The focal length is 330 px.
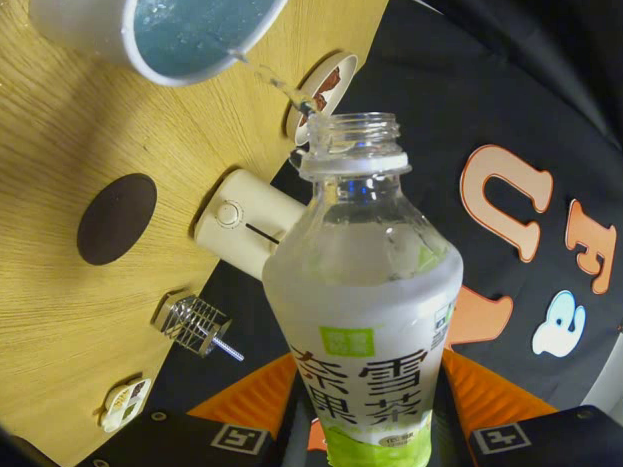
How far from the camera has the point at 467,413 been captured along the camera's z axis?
0.079 metres

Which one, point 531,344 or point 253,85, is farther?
point 531,344

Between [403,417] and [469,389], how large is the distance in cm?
2.6

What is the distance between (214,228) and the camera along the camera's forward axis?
40.4 cm

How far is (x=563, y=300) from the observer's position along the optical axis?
72.7cm

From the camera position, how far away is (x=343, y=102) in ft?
2.306

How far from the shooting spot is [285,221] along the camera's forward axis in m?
0.396

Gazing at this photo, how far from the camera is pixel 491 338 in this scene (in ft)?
2.267

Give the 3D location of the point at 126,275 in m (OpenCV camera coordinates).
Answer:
(-0.212, 0.057, 0.327)

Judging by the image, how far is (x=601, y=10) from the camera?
14.87 inches

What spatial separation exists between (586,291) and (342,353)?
1085 mm

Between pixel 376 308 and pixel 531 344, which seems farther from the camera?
pixel 531 344

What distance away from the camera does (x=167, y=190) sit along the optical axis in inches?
12.31

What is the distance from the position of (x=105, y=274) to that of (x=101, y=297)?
0.041 metres

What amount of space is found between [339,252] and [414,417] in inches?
3.18

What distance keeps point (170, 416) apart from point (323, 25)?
0.450 meters

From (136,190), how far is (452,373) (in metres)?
0.276

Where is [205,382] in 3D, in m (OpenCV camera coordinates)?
(-0.253, 0.380, 0.639)

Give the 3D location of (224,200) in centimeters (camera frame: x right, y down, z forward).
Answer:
(-10.9, -4.5, 39.4)

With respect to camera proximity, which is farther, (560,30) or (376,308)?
(560,30)

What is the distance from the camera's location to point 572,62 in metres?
0.608

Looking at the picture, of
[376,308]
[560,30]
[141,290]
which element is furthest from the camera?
[560,30]

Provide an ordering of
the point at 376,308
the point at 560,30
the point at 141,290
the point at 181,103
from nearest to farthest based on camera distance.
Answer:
the point at 376,308 < the point at 181,103 < the point at 141,290 < the point at 560,30
